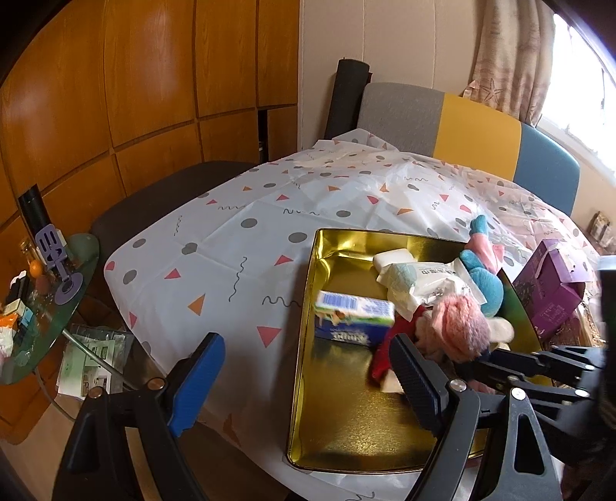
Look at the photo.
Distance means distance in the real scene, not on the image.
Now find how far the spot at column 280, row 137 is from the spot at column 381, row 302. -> 133.2 centimeters
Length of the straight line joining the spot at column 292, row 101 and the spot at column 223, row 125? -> 58.2 centimeters
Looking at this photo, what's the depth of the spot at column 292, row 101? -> 121.1 centimeters
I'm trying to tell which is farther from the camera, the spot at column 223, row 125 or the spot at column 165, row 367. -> the spot at column 223, row 125
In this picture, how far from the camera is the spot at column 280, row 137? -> 124.4 centimeters
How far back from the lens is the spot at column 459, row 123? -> 69.8 centimeters
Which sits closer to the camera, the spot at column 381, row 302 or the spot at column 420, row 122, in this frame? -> the spot at column 381, row 302
